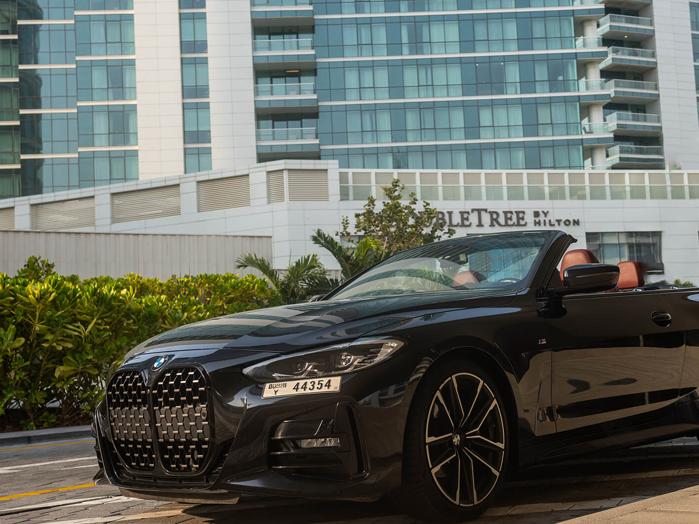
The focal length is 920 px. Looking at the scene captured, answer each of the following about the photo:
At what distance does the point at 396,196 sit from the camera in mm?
45039

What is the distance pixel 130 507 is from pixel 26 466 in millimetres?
3797

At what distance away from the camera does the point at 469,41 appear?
223 ft

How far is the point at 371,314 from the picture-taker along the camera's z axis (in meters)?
4.44

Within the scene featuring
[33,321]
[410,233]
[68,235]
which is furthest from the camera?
[410,233]

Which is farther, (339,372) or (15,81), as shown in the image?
(15,81)

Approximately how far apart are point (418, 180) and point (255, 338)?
45.2m

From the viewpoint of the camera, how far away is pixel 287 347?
165 inches

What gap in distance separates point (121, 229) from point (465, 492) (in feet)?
172

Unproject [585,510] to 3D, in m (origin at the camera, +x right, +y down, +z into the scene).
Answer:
(1.18, 1.25, 4.53)

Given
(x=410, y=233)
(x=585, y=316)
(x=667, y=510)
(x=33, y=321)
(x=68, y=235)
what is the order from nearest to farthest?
(x=667, y=510) → (x=585, y=316) → (x=33, y=321) → (x=68, y=235) → (x=410, y=233)

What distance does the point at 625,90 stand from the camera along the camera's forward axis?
6903 cm

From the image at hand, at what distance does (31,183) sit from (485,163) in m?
34.9

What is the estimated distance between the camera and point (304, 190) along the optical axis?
163 ft

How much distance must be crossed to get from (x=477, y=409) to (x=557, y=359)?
673 millimetres

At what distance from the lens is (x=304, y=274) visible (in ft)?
68.1

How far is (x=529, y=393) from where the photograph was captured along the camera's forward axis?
4641 millimetres

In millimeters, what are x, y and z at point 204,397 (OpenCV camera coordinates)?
(-648, 608, 4149)

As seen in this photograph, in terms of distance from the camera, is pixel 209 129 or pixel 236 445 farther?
pixel 209 129

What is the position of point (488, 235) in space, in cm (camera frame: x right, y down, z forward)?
(91, -17, 597)

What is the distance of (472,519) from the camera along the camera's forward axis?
4.35 meters

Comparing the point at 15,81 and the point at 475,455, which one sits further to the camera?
the point at 15,81

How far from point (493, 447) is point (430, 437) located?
0.45 m
